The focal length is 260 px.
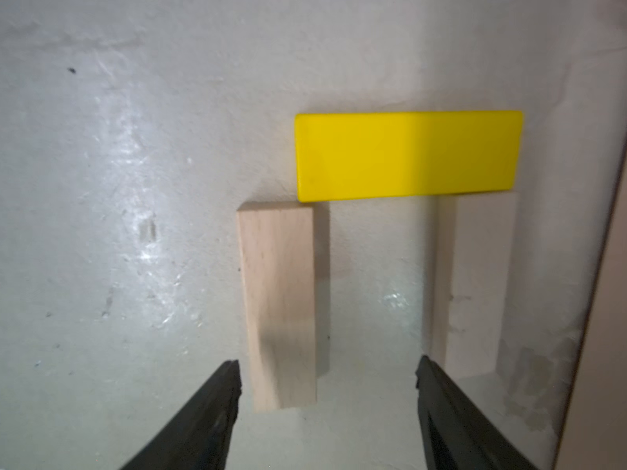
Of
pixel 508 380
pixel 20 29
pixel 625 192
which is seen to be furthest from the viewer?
pixel 508 380

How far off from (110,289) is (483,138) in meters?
0.17

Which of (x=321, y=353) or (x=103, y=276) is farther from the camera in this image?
(x=321, y=353)

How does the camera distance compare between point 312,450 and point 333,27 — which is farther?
point 312,450

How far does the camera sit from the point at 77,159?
0.341 ft

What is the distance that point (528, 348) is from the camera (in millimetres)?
151

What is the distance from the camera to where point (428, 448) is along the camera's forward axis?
8.8 cm

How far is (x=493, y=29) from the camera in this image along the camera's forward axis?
0.11 m

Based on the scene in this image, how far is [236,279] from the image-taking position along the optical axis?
12.2 centimetres

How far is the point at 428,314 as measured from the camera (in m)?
0.14

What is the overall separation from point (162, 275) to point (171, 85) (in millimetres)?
71

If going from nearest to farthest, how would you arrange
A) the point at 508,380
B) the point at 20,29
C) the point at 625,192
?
the point at 20,29 < the point at 625,192 < the point at 508,380

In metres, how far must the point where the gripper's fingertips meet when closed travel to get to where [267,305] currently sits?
0.04

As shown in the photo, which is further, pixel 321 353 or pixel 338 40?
pixel 321 353

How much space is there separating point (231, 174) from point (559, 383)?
0.23 m

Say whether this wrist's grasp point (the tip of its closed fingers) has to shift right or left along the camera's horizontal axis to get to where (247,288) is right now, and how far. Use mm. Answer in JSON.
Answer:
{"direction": "left", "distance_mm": 33}

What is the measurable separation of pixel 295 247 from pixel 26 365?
12.7 cm

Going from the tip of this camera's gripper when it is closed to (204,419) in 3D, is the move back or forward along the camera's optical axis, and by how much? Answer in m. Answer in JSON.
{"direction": "back", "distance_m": 0.022}

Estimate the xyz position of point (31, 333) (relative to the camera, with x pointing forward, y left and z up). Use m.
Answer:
(0.118, 0.118, -0.038)

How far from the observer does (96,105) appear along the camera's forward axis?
100mm

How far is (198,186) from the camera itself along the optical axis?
0.360 feet

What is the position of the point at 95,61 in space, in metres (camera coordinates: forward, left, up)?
(0.096, 0.076, 0.057)

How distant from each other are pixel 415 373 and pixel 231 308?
107 millimetres

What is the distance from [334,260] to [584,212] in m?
0.14

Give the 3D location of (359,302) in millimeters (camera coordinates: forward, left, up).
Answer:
(131, -23, -32)

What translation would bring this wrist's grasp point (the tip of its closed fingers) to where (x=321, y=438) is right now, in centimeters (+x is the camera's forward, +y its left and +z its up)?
(5.7, 0.1, -5.9)

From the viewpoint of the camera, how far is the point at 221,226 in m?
0.12
